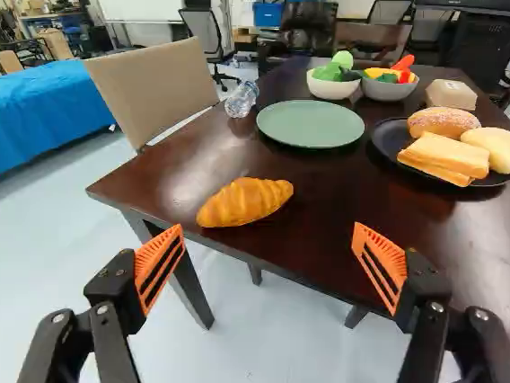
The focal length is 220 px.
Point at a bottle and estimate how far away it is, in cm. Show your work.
Location: (240, 101)
Edges: (234, 91), (250, 107)
Apparent size = sqrt((250 - 234)^2 + (107 - 91)^2) = 23 px
True size ≈ 5.5 cm
Depth = focal length * true size / apparent size = 220 * 5.5 / 23 = 52.6 cm
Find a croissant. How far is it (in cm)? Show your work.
Location: (246, 200)
Edges: (197, 217), (290, 184)
Apparent size = sqrt((290 - 197)^2 + (217 - 184)^2) = 99 px
True size ≈ 13.9 cm
Depth = focal length * true size / apparent size = 220 * 13.9 / 99 = 30.9 cm
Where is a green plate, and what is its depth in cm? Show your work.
Location: (298, 123)
Edges: (257, 124), (364, 124)
Apparent size = 364 - 257 = 107 px
True size ≈ 25.3 cm
Depth = focal length * true size / apparent size = 220 * 25.3 / 107 = 52.0 cm
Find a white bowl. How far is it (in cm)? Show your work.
Location: (328, 90)
Edges: (307, 81), (353, 92)
Apparent size = sqrt((353 - 307)^2 + (92 - 81)^2) = 47 px
True size ≈ 13.9 cm
Depth = focal length * true size / apparent size = 220 * 13.9 / 47 = 65.1 cm
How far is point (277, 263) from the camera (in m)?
0.257
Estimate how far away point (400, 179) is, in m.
0.380
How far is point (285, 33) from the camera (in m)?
2.707
